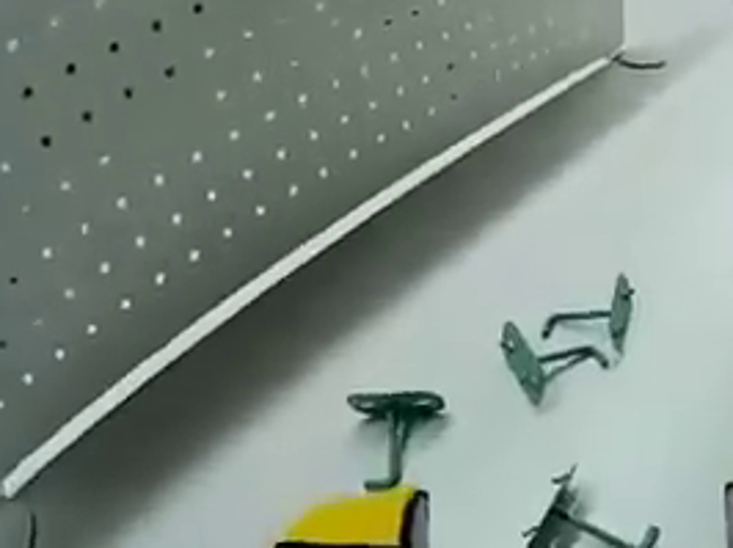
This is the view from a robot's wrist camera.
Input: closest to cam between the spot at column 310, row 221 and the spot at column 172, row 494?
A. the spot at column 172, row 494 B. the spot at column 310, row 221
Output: A
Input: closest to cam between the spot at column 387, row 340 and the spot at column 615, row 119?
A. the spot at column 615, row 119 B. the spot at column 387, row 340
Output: B
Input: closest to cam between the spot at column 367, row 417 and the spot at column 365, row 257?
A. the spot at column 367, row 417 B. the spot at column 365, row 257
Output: A
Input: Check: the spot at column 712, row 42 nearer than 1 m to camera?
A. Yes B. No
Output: A
